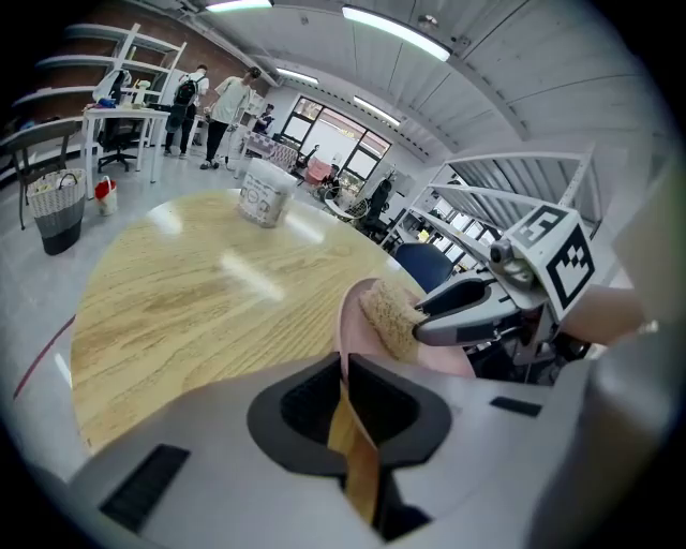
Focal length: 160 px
* **pink plate (x, y):** <349, 323>
